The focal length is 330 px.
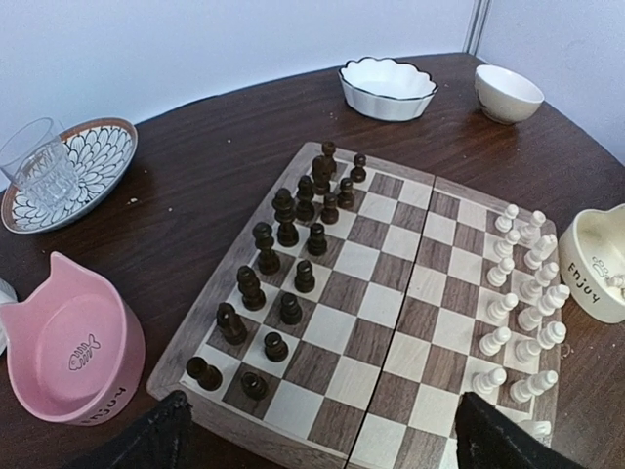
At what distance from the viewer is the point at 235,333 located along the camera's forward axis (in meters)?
0.203

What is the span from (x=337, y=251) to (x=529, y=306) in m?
0.170

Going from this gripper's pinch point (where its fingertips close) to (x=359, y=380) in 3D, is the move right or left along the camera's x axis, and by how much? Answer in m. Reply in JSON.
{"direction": "right", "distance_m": 0.024}

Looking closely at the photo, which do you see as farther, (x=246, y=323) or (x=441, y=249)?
(x=441, y=249)

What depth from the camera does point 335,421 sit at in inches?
7.28

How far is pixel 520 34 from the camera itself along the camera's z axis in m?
0.548

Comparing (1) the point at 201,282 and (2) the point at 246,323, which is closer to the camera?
(2) the point at 246,323

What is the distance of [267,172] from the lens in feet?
1.161

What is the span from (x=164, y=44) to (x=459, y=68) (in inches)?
21.72

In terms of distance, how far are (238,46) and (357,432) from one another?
1.737ft

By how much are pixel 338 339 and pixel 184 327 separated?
0.112 meters

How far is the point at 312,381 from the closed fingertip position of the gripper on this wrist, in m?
0.113

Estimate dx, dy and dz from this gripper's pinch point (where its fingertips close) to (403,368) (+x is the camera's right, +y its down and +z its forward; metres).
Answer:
(0.054, 0.031, 0.113)

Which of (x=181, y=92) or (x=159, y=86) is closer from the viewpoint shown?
(x=159, y=86)

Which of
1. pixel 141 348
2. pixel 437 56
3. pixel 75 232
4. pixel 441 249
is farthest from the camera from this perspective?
pixel 437 56

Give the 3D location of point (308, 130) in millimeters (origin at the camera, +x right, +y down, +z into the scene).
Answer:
(-17, -145, 404)

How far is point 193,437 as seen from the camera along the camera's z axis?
19.4 cm

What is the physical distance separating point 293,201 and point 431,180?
0.516ft

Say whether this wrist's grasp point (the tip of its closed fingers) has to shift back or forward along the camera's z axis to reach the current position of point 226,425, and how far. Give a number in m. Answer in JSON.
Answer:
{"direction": "forward", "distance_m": 0.087}

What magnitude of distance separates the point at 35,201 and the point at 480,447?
17.80 inches

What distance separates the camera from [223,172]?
0.354 meters

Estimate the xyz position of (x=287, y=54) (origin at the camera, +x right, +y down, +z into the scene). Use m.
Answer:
(-0.059, -0.326, 0.500)

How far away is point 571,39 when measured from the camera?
448 millimetres

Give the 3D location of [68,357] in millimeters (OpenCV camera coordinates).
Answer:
(-213, 95, 210)

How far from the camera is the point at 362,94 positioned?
39.2 cm

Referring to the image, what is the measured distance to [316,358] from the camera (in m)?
0.210

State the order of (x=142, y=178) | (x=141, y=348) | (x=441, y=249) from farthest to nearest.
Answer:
1. (x=142, y=178)
2. (x=441, y=249)
3. (x=141, y=348)
